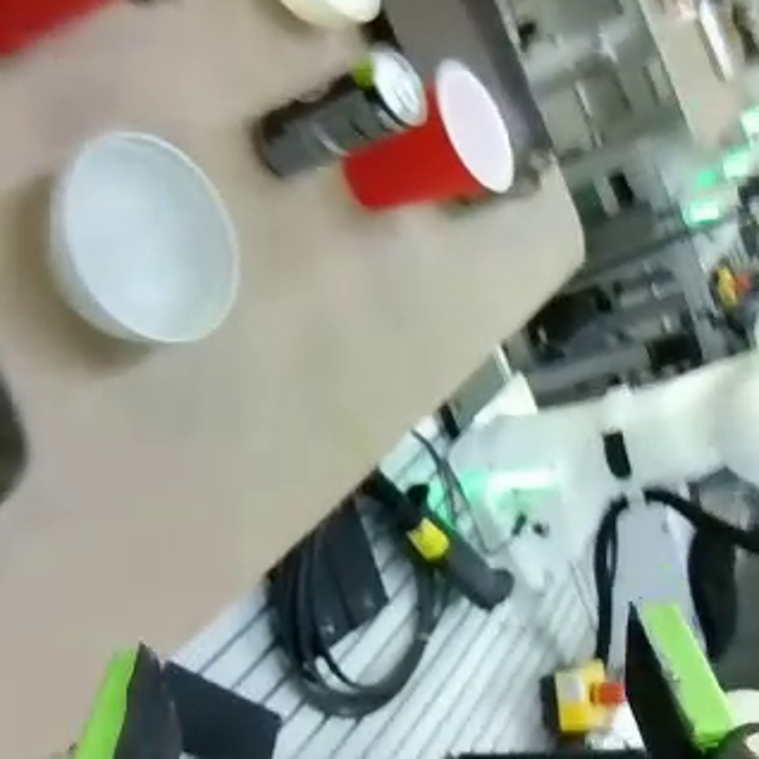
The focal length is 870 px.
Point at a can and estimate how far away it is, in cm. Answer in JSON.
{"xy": [368, 103], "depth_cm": 51.2}
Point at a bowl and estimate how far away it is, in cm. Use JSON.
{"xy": [142, 227], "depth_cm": 47.0}
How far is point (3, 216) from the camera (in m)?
0.425
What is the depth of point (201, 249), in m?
0.488
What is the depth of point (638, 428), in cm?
93.8
